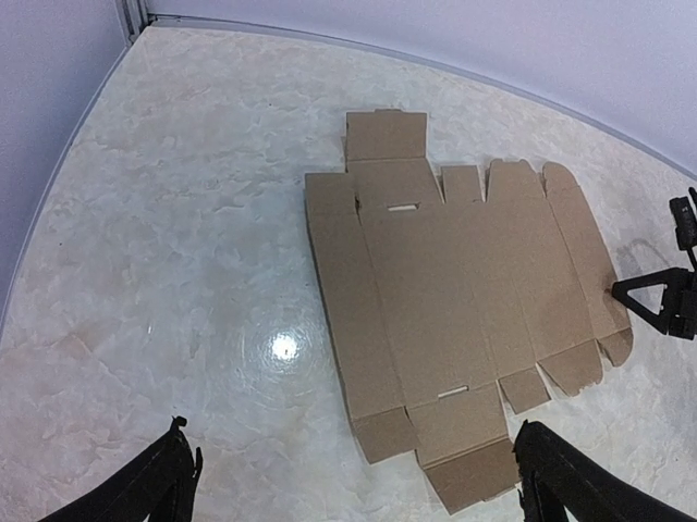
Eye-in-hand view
(1) Which sits closer to the camera, point <585, 260> or point <301, 445>, in this frame? Answer in a sentence.
Solution: It's point <301, 445>.
(2) I'd like the distance from the camera to point <373, 157>. I need it in m. Answer in a sentence.
Solution: Its depth is about 0.378 m.
(3) Work out how far point <615, 52> is from the camera's viewpoint. I need it in m. Tell me briefly.
Solution: Looks like 0.392 m.
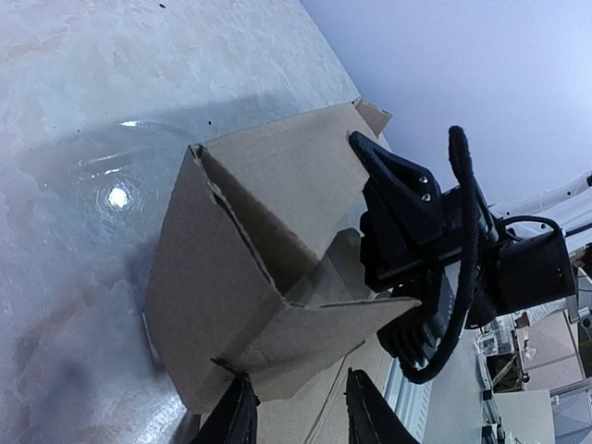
(4) Which sits closer to the camera, point <561, 241> or point <431, 382>, in this frame? Answer in a sentence.
Solution: It's point <561, 241>.
(5) I'd like the distance from the camera to point <380, 219>. I need it in m. Answer in a sentence.
Solution: Its depth is about 0.200 m.
(6) Work out how far point <568, 155> is from the camera's viewpoint. I need it in m. Tell me briefly.
Solution: Looks like 0.550 m.
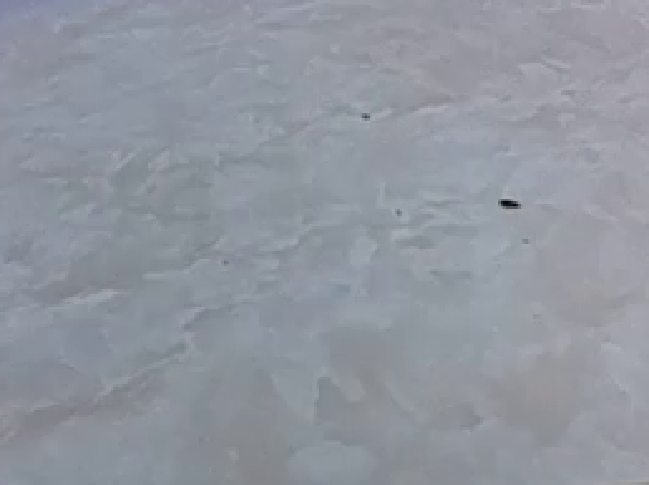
(7) Which sits closer to the camera, point <494, 343> or point <333, 109>, in this frame? Answer in a sentence.
Solution: It's point <494, 343>.
(8) I'd like the distance from the camera to point <192, 162>. I need it in m. Answer in a sentence.
Solution: Its depth is about 0.306 m.
(9) Work out how far point <469, 373> is from the camera's viewpoint. I need it in m. Tell me briefly.
Solution: Looks like 0.211 m.
